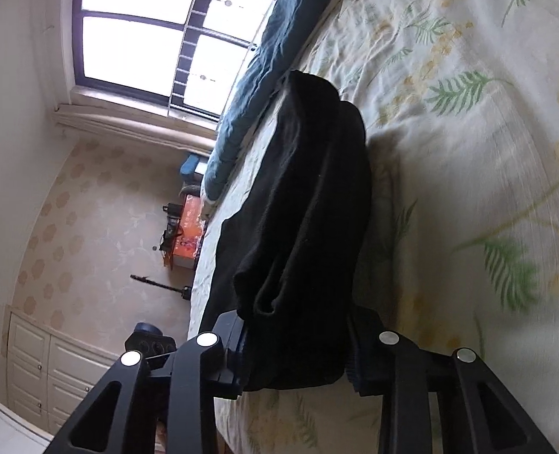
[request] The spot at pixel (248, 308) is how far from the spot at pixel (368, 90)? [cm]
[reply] 22.6
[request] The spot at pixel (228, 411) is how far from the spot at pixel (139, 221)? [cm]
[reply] 228.4
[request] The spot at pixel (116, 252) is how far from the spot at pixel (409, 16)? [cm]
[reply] 253.4
